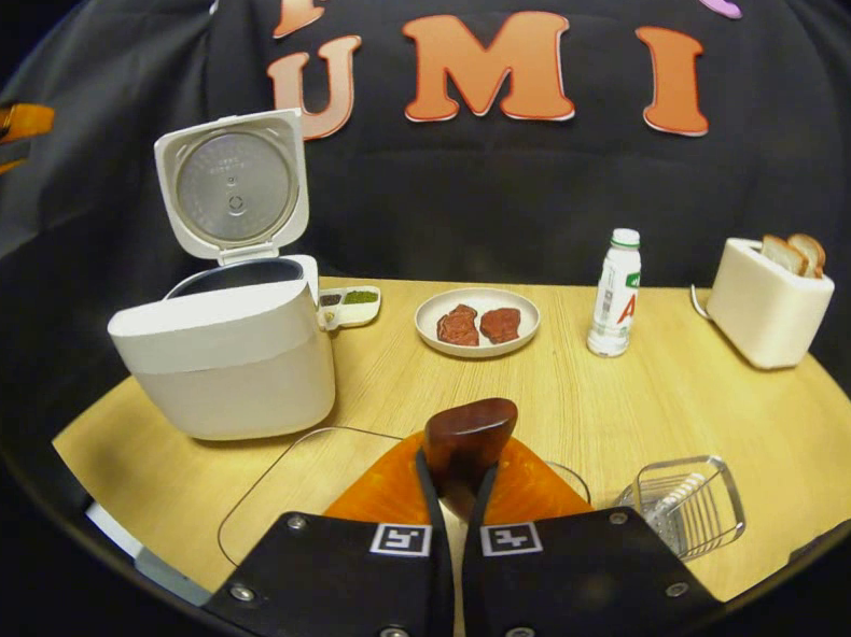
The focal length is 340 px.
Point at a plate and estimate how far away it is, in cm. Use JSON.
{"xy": [486, 299], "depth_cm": 61.9}
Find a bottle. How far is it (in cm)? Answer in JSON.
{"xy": [619, 280], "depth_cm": 40.2}
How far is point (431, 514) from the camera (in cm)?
7.3
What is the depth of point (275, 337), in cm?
25.9
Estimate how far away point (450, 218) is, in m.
0.76
